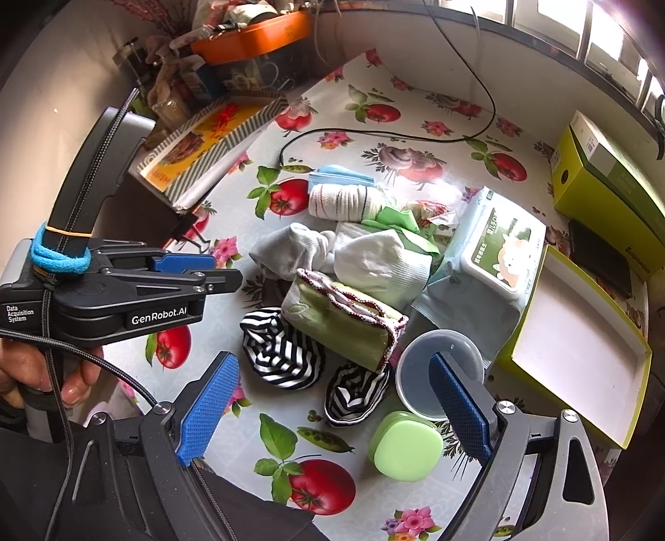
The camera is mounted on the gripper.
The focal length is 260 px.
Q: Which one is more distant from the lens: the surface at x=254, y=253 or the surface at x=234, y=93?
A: the surface at x=234, y=93
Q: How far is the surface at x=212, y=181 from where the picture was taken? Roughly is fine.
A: 406 millimeters
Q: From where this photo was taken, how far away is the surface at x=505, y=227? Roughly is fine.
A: 201 millimeters
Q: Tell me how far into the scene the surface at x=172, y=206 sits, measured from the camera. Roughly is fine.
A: 391 millimeters
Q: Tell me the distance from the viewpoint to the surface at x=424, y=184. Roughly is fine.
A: 312 millimeters
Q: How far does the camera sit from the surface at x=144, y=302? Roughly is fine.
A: 92 millimeters
